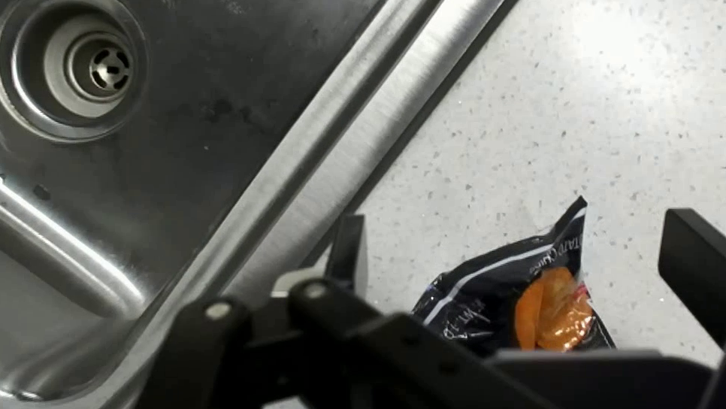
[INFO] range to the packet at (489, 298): 24.0 centimetres
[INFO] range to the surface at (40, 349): 33.5 centimetres
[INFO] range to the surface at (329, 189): 27.3 centimetres
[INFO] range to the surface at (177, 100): 40.8 centimetres
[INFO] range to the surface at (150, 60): 40.8 centimetres
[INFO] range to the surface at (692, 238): 13.6 centimetres
